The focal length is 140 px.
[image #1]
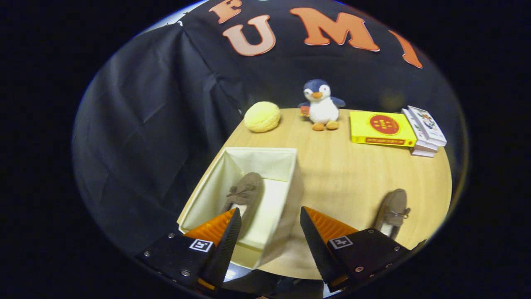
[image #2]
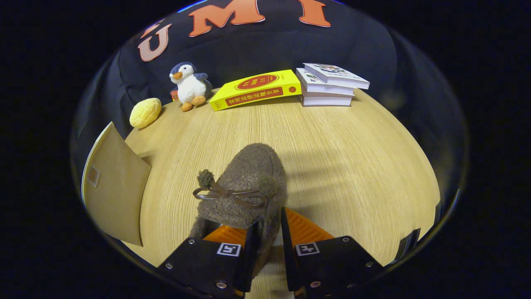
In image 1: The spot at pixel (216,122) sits 873 mm from the camera.
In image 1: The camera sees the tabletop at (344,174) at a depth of 367 mm.
